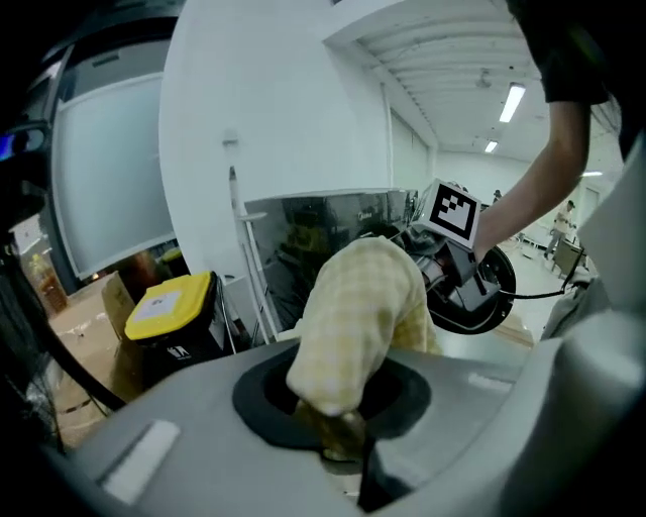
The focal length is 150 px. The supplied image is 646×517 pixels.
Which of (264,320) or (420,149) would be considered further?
(420,149)

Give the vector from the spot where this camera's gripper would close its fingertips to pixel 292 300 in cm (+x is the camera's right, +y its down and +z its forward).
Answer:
(-13.1, 8.9, 43.0)

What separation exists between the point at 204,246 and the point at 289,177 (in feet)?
2.195

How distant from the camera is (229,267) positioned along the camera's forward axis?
0.813 metres

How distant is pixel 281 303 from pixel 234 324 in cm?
52.1

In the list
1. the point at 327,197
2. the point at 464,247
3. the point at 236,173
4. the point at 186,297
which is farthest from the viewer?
the point at 236,173

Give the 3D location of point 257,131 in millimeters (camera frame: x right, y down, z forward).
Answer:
(-393, -753, 680)

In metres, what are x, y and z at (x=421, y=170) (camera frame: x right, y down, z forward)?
(2.615, -2.504, 3.396)

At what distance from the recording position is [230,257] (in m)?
0.805

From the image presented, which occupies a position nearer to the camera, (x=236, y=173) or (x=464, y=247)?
(x=464, y=247)

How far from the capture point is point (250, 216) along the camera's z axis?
0.355m

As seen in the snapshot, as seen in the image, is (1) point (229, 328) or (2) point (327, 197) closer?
(2) point (327, 197)

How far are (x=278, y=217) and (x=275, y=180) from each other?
64.4 cm

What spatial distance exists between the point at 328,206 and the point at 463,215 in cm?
19.4

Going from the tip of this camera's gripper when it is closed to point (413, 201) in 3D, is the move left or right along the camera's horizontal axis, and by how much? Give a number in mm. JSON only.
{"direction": "right", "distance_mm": 330}

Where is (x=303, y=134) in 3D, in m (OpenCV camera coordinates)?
(-0.156, -0.883, 0.874)

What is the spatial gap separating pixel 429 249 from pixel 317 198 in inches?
7.57

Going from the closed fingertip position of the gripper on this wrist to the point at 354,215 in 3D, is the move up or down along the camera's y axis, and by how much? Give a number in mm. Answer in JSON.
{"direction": "up", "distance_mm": 146}

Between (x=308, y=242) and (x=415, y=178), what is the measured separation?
4079 mm

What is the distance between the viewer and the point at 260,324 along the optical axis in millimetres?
552

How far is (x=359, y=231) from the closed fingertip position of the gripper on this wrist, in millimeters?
248

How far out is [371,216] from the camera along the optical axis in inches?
13.24

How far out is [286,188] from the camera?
0.926 m

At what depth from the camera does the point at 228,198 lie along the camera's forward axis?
71.0 centimetres

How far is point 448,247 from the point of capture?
135 millimetres

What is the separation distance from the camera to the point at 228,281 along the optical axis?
26.14 inches

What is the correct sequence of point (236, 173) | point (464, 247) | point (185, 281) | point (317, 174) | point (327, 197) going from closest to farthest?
1. point (464, 247)
2. point (327, 197)
3. point (185, 281)
4. point (236, 173)
5. point (317, 174)
